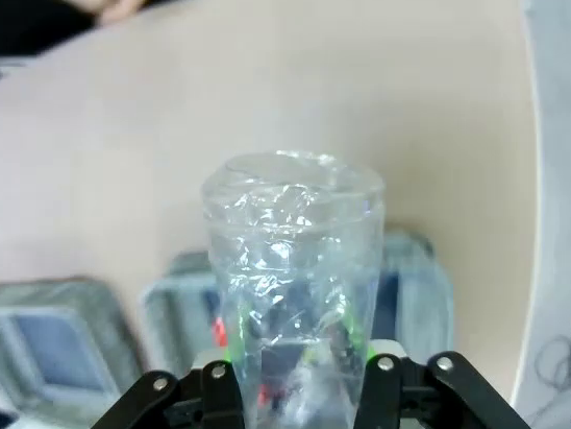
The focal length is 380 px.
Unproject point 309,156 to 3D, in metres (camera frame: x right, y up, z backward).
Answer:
(0.023, 0.055, -0.353)

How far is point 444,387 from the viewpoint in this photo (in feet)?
0.310

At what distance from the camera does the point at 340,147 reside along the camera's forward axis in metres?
0.345

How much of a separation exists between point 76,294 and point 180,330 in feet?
0.445

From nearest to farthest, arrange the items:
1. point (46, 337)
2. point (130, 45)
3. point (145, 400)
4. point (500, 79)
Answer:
point (145, 400), point (500, 79), point (130, 45), point (46, 337)

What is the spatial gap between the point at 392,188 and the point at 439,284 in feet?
0.336

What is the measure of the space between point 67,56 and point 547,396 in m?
1.747

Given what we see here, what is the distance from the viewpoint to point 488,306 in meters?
0.360

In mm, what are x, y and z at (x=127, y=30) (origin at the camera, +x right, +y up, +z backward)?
(-165, 194, -345)

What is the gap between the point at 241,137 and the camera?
0.358 m

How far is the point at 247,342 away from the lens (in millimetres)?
110

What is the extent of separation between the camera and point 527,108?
303 millimetres

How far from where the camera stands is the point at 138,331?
444 mm

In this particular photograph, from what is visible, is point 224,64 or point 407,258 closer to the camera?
point 407,258

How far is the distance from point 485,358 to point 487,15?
0.365m

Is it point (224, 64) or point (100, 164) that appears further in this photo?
point (100, 164)

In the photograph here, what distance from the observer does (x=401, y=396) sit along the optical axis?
3.74 inches
